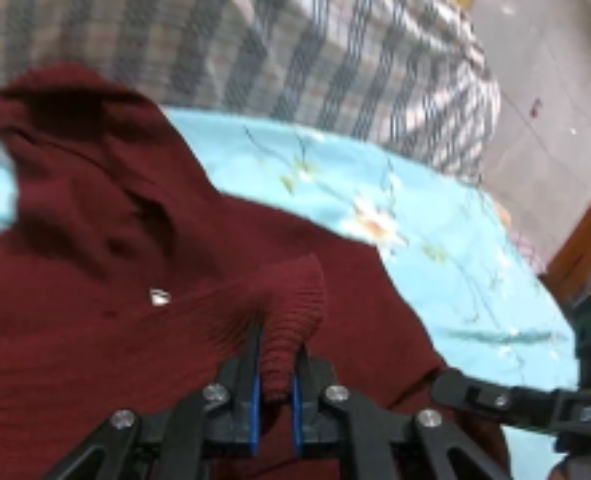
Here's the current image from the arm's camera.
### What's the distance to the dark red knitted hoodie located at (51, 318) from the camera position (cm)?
15.0

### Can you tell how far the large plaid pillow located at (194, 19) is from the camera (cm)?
27.2

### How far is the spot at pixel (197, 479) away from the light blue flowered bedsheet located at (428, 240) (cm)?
44.6

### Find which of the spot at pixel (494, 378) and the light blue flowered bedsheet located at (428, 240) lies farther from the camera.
light blue flowered bedsheet located at (428, 240)

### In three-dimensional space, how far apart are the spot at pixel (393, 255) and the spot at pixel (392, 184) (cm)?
17.3

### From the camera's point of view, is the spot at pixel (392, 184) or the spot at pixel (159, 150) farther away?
spot at pixel (392, 184)

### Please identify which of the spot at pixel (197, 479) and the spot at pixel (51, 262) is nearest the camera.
spot at pixel (197, 479)

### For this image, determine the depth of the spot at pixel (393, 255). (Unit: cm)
37.0

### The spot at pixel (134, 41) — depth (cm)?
25.9

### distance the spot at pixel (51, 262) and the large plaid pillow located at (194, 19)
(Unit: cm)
30.1

